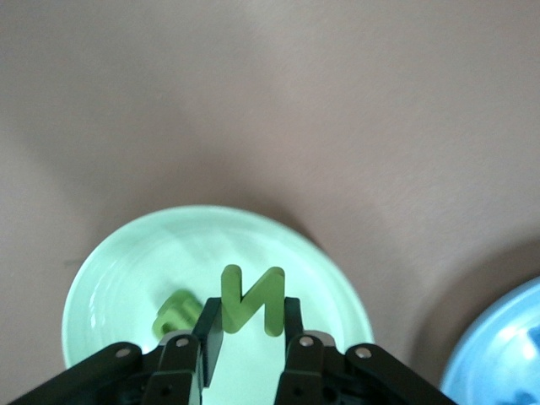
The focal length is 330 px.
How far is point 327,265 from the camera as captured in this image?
0.587 feet

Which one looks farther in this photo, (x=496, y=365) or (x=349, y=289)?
(x=496, y=365)

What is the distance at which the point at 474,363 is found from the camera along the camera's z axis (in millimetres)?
201

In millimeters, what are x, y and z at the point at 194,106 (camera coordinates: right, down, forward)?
(-48, -61, 199)

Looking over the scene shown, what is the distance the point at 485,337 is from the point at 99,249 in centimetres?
23.6

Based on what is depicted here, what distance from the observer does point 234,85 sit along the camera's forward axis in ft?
0.637

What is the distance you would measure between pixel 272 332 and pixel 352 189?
0.096m

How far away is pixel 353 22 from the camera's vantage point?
0.594 ft

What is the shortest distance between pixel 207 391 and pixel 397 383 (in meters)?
0.183

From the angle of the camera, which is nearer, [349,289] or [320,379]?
[320,379]

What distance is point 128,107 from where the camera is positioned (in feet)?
0.667

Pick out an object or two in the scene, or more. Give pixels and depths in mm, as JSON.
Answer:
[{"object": "pale green matte plate", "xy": [118, 278], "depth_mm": 217}]

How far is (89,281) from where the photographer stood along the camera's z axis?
0.205 meters

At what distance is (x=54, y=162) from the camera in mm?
216

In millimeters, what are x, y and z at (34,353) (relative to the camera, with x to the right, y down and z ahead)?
(-183, 113, 248)

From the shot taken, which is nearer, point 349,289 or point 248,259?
point 349,289

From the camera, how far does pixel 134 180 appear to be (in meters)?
0.212

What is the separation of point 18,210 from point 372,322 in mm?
254
